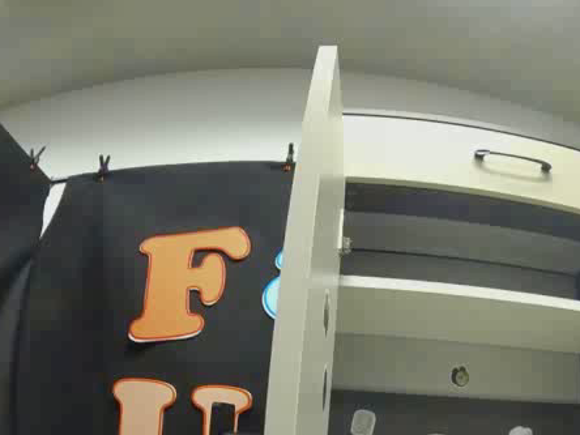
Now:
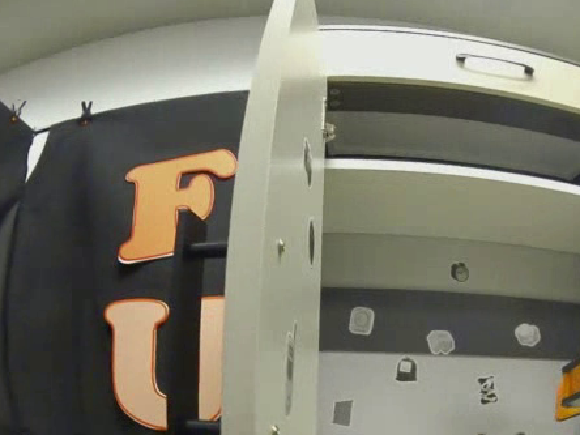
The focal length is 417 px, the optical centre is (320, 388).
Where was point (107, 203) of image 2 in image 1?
[121, 271]
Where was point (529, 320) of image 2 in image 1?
[524, 423]
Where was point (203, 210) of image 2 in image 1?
[213, 293]
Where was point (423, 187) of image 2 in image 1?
[431, 303]
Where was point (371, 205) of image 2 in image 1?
[379, 311]
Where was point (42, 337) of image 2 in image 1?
[50, 403]
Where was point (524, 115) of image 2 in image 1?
[535, 219]
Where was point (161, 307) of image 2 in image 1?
[168, 390]
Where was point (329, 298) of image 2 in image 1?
[336, 398]
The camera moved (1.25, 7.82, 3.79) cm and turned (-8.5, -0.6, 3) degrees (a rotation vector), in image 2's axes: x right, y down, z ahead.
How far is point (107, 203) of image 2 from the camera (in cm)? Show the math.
Match in image 1: (121, 271)
Lens distortion: too large to triangulate
Estimated depth ≈ 81.3 cm
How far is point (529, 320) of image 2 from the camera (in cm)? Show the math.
Match in image 1: (524, 423)
Lens distortion: too large to triangulate
Estimated depth ≈ 67.7 cm
